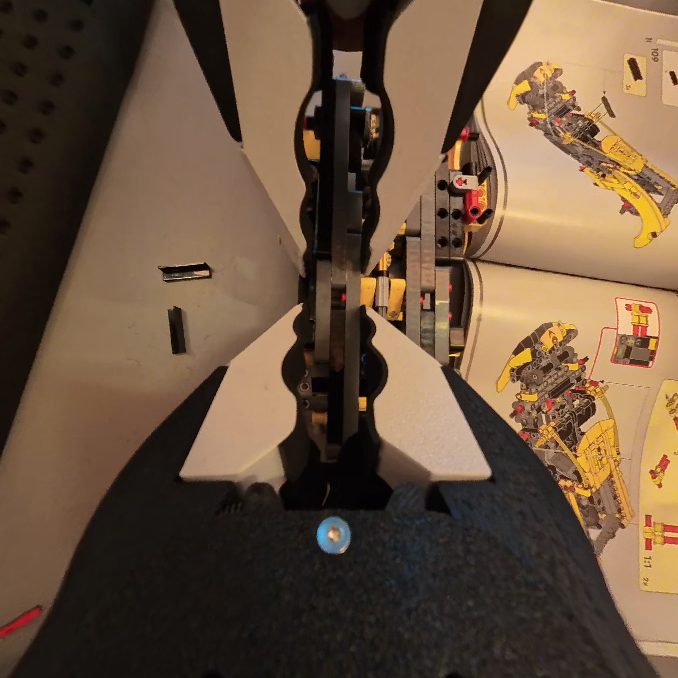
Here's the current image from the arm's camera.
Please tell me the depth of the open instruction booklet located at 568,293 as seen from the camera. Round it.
Roughly 20 centimeters from the viewpoint.
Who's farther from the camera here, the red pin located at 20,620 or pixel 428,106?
The red pin located at 20,620 is deeper.
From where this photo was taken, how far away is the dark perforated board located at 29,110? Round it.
The dark perforated board located at 29,110 sits about 19 centimeters away.
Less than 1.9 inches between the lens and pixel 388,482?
no
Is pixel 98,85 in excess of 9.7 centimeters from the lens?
yes
